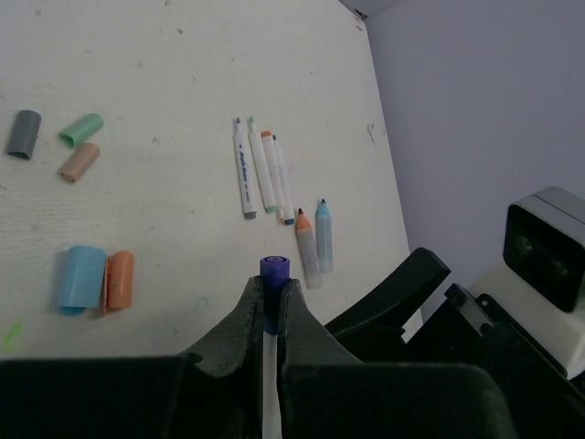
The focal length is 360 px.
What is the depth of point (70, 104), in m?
0.255
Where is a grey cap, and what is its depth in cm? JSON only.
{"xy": [27, 123], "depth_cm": 22.4}
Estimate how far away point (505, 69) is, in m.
0.682
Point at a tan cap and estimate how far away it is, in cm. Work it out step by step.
Location: (86, 155)
Edge pixels: (64, 179), (94, 144)
Apparent size = sqrt((94 - 64)**2 + (179 - 144)**2) = 46 px
Actual size ~ 3.2 cm
Depth = focal length * actual size / apparent size = 360 * 3.2 / 46 = 25.0 cm
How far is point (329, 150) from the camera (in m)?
0.557
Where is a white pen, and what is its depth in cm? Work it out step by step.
Location: (239, 137)
Edge pixels: (236, 120), (250, 218)
Apparent size = sqrt((250 - 236)**2 + (218 - 120)**2) = 99 px
Actual size ~ 11.0 cm
Depth = focal length * actual size / apparent size = 360 * 11.0 / 99 = 40.0 cm
